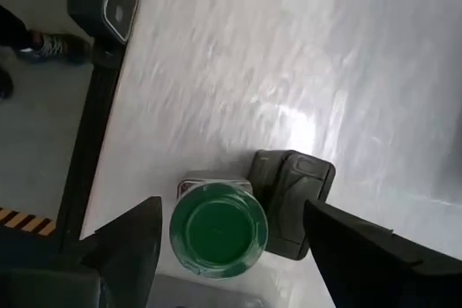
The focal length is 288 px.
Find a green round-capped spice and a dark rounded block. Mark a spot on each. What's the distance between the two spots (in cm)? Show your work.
Green round-capped spice: at (217, 230), depth ≈ 11.5 cm
Dark rounded block: at (294, 203), depth ≈ 15.5 cm
Offset across the image ≈ 4.3 cm
Depth offset = 15.5 - 11.5 = 4.0 cm
Distance = √(offset across the image² + depth offset²) = √(4.3² + 4.0²) = 5.9 cm
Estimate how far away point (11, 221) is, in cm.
109.6
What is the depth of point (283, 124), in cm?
23.6
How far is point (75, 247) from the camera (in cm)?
6.7
